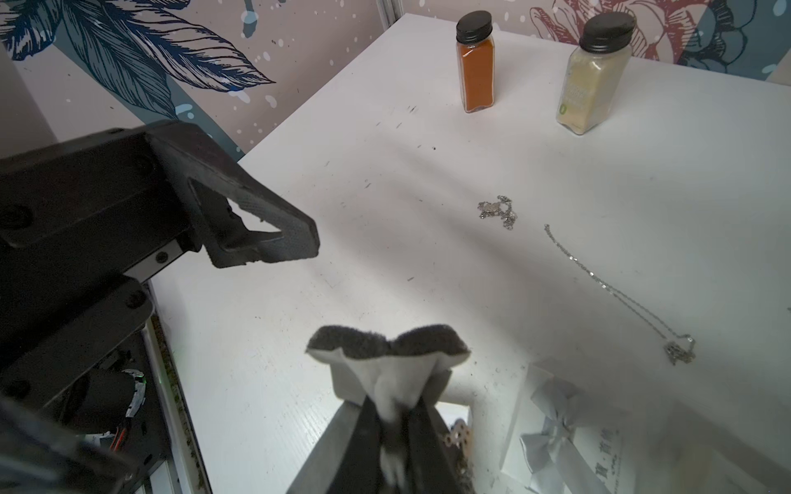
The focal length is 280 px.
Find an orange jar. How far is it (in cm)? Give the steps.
Position in the image: (473, 28)
Edges: (458, 62), (494, 59)
Size in pixels = sqrt((494 - 458)**2 + (62 - 59)**2) = 36 px
Physical size ~ 4.5 cm
Depth = focal length * physical size / size in pixels = 280 * 4.5 / 36 = 35.0 cm
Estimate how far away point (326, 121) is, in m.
0.519
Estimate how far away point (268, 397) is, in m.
0.309
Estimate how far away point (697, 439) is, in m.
0.201
